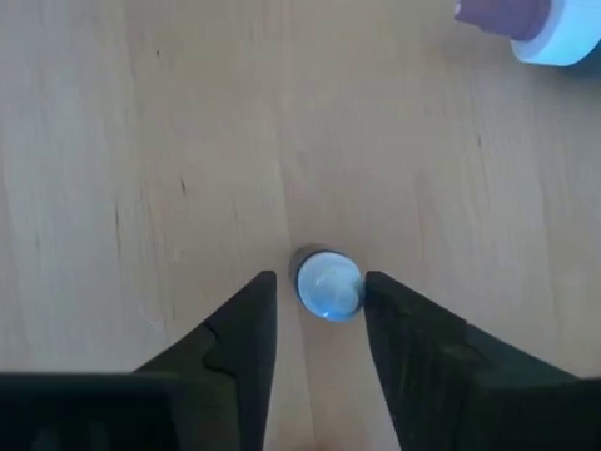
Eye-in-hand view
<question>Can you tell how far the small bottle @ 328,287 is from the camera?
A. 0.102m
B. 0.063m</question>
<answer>A. 0.102m</answer>
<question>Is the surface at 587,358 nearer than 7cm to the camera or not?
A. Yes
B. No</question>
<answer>B. No</answer>
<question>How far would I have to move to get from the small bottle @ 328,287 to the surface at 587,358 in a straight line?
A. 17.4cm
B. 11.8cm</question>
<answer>B. 11.8cm</answer>
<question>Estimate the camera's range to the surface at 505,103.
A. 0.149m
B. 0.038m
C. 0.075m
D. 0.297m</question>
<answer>A. 0.149m</answer>
